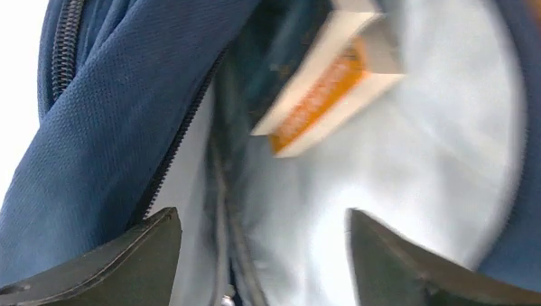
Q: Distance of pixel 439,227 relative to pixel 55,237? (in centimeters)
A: ~18.2 centimetres
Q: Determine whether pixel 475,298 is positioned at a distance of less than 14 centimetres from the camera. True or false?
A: True
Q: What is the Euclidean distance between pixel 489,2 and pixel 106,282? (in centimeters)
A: ~20.3 centimetres
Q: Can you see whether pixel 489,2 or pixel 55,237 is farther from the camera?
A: Pixel 489,2
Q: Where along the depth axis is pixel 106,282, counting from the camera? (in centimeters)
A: ~8.0 centimetres
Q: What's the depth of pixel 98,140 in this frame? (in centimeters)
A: ~11.7 centimetres
